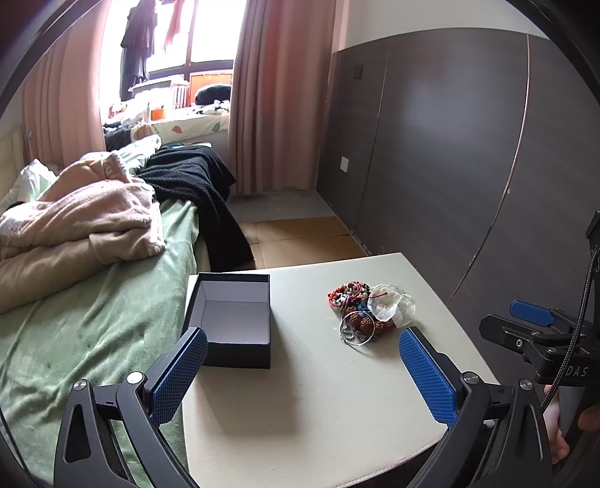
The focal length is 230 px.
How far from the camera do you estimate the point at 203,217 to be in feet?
2.287

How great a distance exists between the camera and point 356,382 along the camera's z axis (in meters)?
0.259

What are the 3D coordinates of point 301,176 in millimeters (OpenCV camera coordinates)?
(-3, -638, 1671)

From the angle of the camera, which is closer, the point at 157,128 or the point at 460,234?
the point at 460,234

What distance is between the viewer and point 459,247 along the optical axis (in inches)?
25.70

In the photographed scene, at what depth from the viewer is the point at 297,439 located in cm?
19.6

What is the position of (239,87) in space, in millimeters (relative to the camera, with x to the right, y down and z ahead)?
(-397, -1092, 1115)

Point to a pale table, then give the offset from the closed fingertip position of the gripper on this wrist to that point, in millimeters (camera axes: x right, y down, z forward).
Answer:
(300, 413), offset (-1, 139, 92)

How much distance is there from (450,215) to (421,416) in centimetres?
68.6

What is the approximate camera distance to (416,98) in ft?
2.242

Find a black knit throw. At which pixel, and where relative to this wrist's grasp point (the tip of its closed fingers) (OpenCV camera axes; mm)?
(195, 184), offset (-342, -280, 527)

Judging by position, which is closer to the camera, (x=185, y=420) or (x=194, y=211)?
(x=185, y=420)

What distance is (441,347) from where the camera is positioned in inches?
11.67

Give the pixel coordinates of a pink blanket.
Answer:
(83,214)

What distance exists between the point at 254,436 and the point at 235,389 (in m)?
0.063

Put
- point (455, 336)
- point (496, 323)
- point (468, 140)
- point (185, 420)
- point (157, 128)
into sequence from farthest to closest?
point (157, 128) → point (468, 140) → point (455, 336) → point (185, 420) → point (496, 323)

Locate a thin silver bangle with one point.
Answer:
[356,330]

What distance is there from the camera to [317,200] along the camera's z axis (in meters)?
1.722

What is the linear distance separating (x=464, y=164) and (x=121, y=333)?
961 millimetres

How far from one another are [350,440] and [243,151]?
158.2 cm

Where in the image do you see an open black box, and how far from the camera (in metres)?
(231, 319), 0.317 metres

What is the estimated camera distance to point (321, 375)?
0.266 meters
